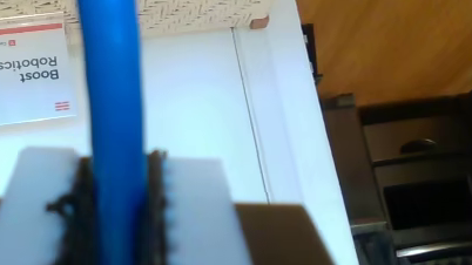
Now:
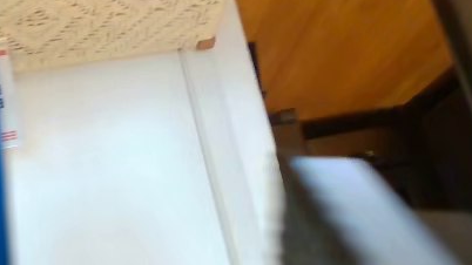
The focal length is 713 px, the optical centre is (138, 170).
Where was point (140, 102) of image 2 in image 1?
[190, 79]
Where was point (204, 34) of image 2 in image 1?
[258, 13]
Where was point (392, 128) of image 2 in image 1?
[453, 117]
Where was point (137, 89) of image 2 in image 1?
[189, 66]
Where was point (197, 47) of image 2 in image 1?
[251, 26]
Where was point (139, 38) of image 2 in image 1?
[192, 15]
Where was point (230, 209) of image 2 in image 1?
[275, 187]
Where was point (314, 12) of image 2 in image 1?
out of view
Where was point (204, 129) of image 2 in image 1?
[253, 108]
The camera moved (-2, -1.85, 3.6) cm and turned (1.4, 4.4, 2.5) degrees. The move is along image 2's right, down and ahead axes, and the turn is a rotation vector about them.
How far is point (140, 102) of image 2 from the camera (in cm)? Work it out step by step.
Same point in image 1: (190, 79)
Lens distortion: small
With the camera's turn undone = (190, 79) rotated by (-1.4, -4.4, -2.5) degrees = (131, 96)
Parallax in x = 131 - 140 = -9 px, too small to triangulate
Depth by eye ≈ 165.0 cm
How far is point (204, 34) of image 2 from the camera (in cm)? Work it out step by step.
Same point in image 1: (258, 13)
Lens distortion: small
With the camera's turn undone = (258, 13) rotated by (-1.4, -4.4, -2.5) degrees = (195, 29)
Parallax in x = 195 - 204 = -9 px, too small to triangulate
Depth by eye ≈ 164.6 cm
